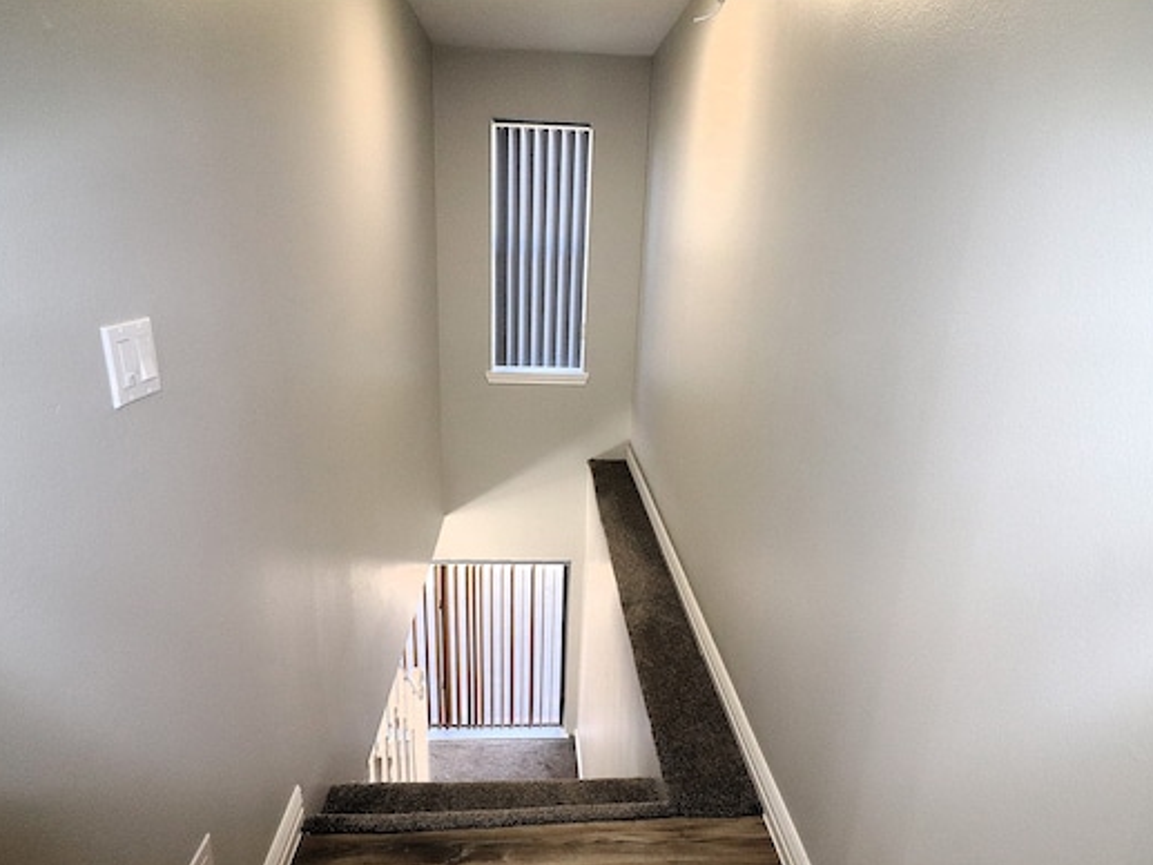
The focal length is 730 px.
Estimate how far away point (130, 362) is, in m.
1.01
